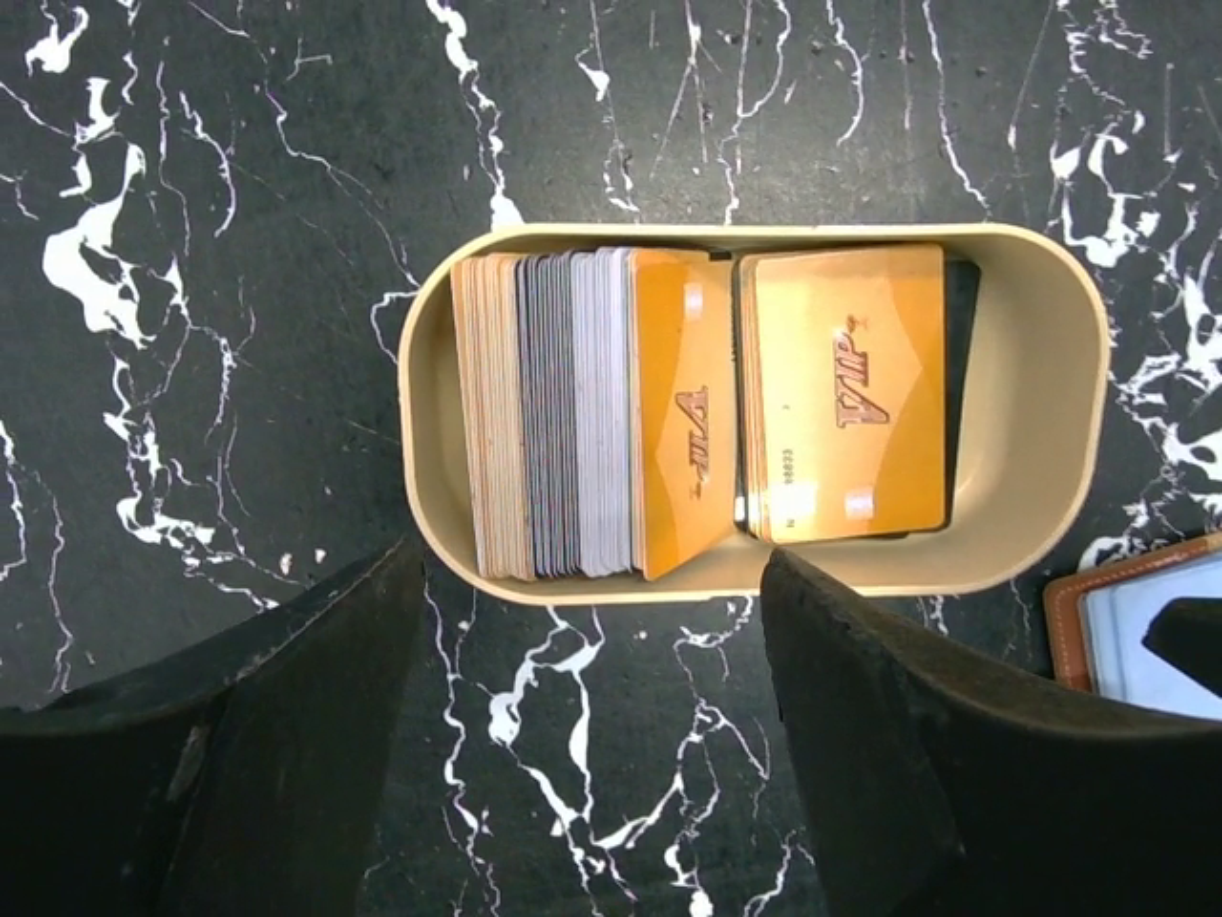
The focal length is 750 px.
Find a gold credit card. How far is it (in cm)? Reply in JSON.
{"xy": [850, 319], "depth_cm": 21.6}
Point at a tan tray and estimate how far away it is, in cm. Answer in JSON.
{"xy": [1037, 363], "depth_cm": 22.1}
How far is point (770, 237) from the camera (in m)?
0.19
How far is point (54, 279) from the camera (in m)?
0.23
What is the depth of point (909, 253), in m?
0.21
